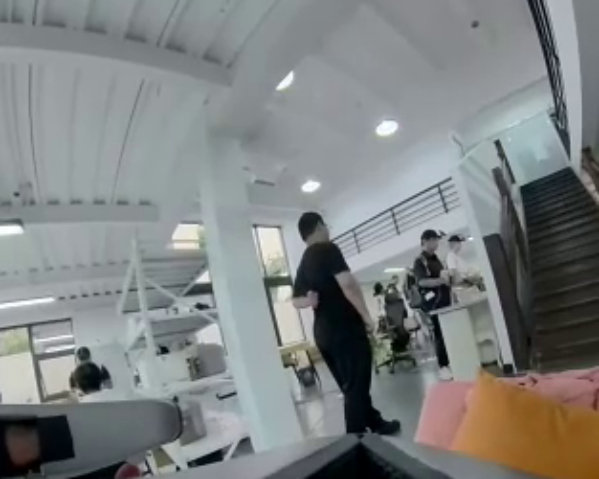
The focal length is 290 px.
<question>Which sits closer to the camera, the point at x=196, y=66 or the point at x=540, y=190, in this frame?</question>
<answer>the point at x=196, y=66</answer>
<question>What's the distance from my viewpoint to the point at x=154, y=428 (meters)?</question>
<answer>about 0.12 m</answer>
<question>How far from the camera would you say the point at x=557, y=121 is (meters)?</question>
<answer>about 4.47 m</answer>
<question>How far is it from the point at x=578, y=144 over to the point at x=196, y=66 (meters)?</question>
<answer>about 4.67 m</answer>
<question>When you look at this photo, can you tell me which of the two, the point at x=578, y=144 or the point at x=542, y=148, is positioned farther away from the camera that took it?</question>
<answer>the point at x=542, y=148</answer>
